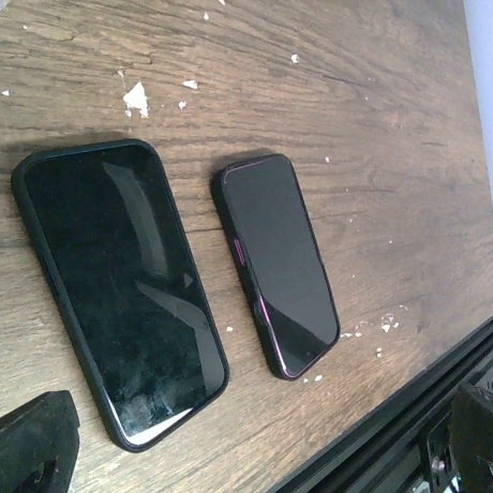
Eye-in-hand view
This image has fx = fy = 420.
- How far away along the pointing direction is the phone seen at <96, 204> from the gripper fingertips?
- About 12.4 centimeters
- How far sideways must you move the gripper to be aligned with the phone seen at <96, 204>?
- 8.1 centimeters left
